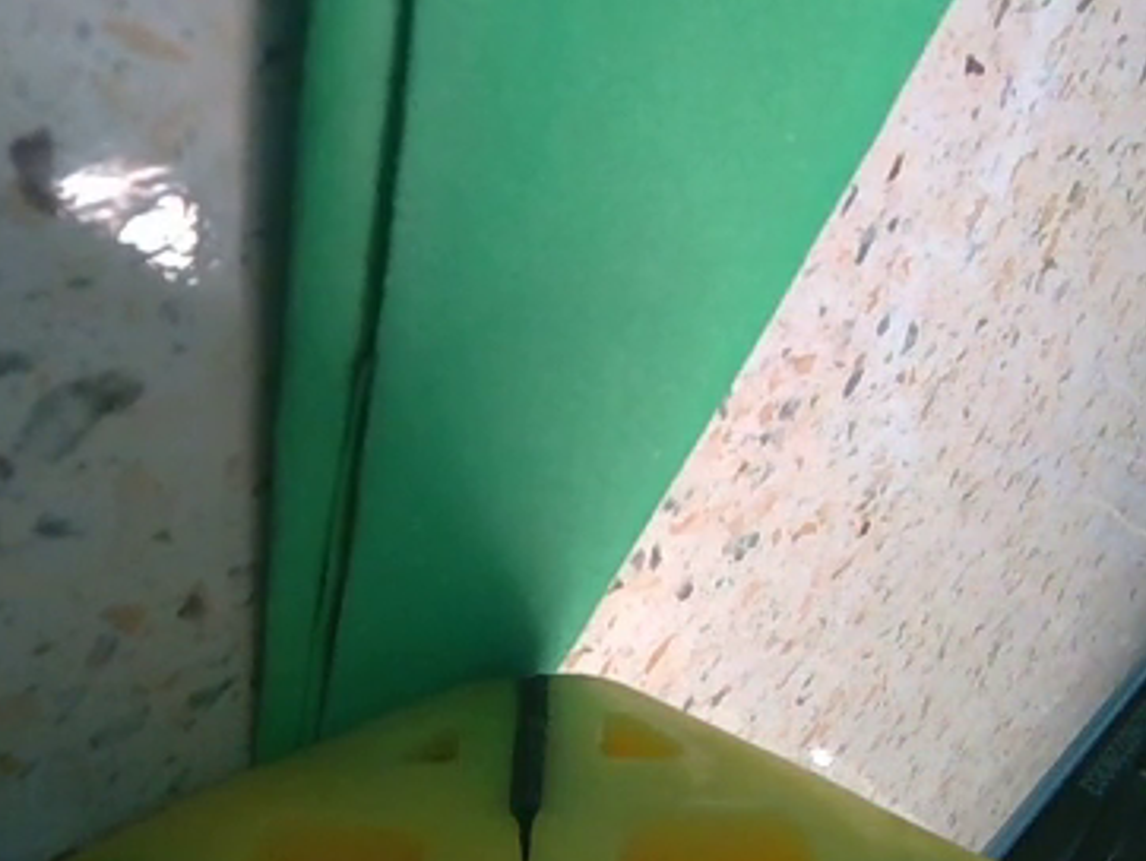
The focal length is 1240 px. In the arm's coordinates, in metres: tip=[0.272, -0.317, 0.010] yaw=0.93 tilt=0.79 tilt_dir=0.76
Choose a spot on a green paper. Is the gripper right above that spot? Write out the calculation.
Green paper: pixel (761, 11)
Going straight down, the gripper lands at: (496, 722)
Offset right in the image ≈ 0.017 m
Offset up in the image ≈ 0.054 m
Image right, in the arm's axes = (cos(yaw), sin(yaw)) = (cos(0.93), sin(0.93)) = (0.598, 0.802)
Image up, in the arm's axes = (-sin(yaw), cos(yaw)) = (-0.802, 0.598)
Move = offset right × image right + offset up × image up = 0.017 × (0.598, 0.802) + 0.054 × (-0.802, 0.598) = (-0.033, 0.046) m
Target = tip + move = (0.272, -0.317) + (-0.033, 0.046) = (0.239, -0.271) m
Distance to move = √((-0.033)² + 0.046²) = 0.057 m
Lined up (within 0.02 m)? 0.057 ≥ 0.02, so no
